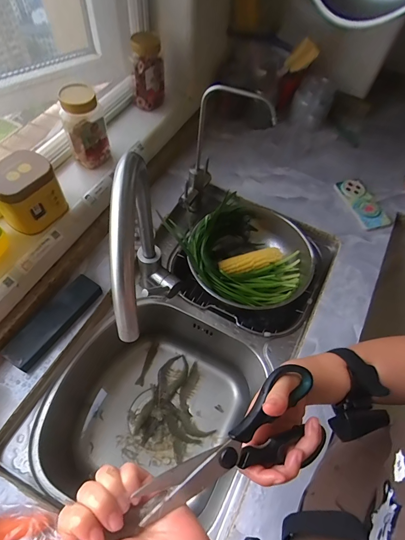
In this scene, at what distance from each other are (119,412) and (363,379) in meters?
0.539

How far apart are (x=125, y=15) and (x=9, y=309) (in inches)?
27.76

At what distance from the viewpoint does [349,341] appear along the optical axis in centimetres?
62.1

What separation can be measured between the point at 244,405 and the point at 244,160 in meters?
0.642

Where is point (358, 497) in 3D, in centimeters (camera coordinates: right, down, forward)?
(18.6, 27.1, 34.5)

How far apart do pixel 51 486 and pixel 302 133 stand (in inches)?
39.87

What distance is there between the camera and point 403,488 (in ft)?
0.874

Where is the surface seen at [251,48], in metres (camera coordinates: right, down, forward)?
(0.127, -0.574, 0.895)

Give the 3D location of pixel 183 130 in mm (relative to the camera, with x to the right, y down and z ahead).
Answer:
(-54, -388, 930)

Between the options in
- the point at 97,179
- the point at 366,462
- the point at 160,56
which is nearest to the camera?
the point at 366,462

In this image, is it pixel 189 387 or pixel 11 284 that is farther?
pixel 189 387

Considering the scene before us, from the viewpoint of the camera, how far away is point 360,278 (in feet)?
2.289

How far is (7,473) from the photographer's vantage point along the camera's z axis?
0.461 meters

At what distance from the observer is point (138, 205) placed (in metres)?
0.478

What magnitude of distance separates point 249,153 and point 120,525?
0.903 metres

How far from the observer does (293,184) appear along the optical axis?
2.781ft

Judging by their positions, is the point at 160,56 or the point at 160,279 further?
the point at 160,56

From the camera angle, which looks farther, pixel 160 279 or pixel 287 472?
pixel 160 279

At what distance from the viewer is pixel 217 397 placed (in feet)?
2.353

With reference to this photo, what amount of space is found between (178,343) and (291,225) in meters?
0.395

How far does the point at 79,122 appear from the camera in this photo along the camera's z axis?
24.35 inches

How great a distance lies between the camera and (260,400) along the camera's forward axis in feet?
0.940

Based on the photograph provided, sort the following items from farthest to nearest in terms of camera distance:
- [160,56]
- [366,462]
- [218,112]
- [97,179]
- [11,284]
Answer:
[218,112] > [160,56] > [97,179] > [11,284] > [366,462]
